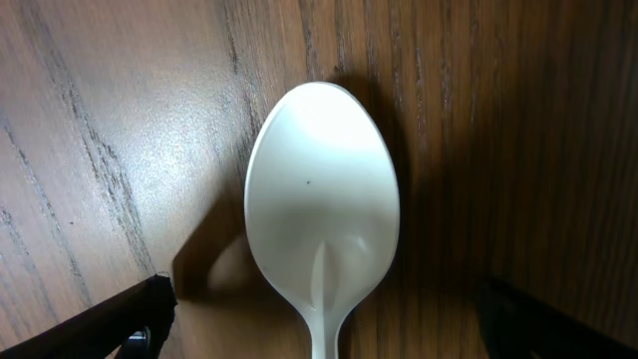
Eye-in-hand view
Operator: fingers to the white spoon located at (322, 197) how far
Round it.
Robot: around 3cm
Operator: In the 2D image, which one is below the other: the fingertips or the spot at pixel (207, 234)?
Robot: the fingertips
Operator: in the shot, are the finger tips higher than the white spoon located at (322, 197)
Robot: no
